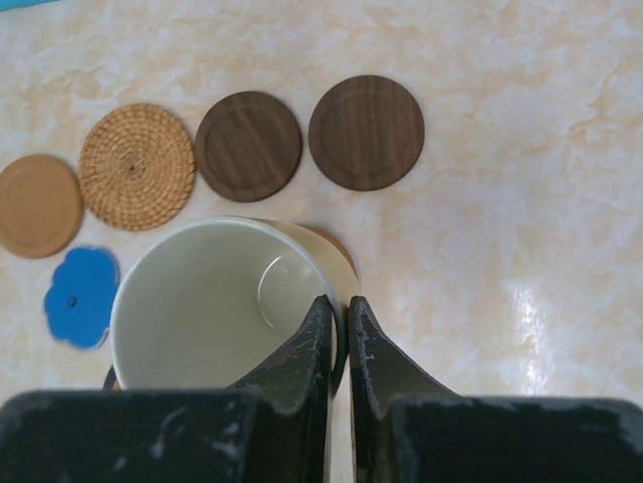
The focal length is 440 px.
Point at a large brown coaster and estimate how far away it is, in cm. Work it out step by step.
Position in the image: (137, 166)
Opposite edges: (127, 106), (145, 230)
Size in pixels = sqrt((145 - 127)^2 + (230 - 106)^2) = 125 px
Real size ≈ 10.6 cm
Depth = focal length * real size / size in pixels = 440 * 10.6 / 125 = 37.3 cm
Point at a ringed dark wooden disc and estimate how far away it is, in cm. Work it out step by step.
Position in the image: (368, 130)
Opposite edges: (315, 158), (418, 107)
Size in pixels = sqrt((418 - 315)^2 + (158 - 107)^2) = 115 px
Real size ≈ 8.9 cm
Depth = focal length * real size / size in pixels = 440 * 8.9 / 115 = 34.1 cm
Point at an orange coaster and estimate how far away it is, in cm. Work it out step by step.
Position in the image: (33, 198)
Opposite edges: (24, 157), (44, 257)
Size in pixels = sqrt((44 - 24)^2 + (257 - 157)^2) = 102 px
Real size ≈ 9.0 cm
Depth = focal length * real size / size in pixels = 440 * 9.0 / 102 = 38.8 cm
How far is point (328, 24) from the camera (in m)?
0.348
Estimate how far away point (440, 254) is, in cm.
33.0
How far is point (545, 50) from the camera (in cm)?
32.3
